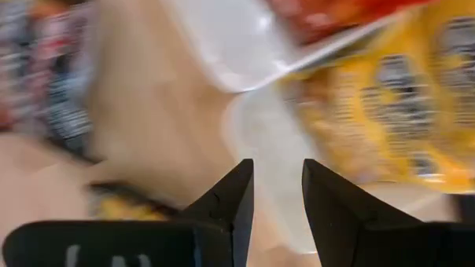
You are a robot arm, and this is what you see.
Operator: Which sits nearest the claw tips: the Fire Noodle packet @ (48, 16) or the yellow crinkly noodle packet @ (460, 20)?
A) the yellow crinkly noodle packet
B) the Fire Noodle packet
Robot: A)
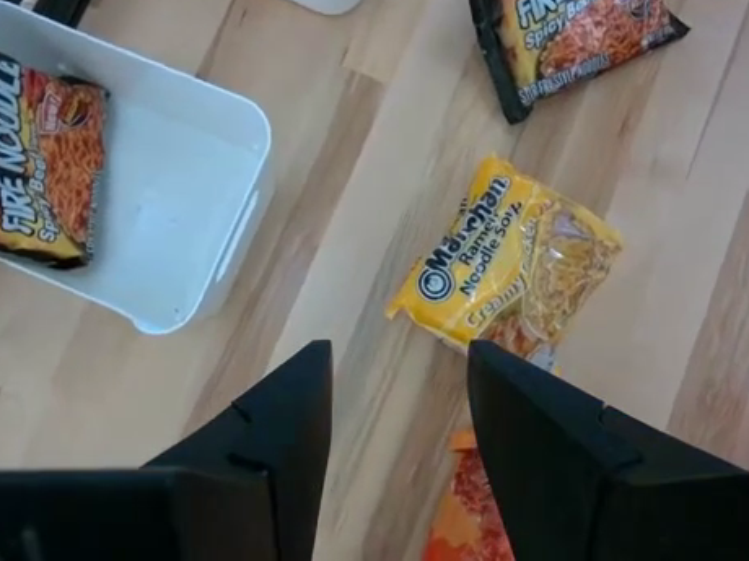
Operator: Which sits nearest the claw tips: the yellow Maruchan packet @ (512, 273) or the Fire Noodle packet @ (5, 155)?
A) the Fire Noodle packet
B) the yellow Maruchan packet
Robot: B)
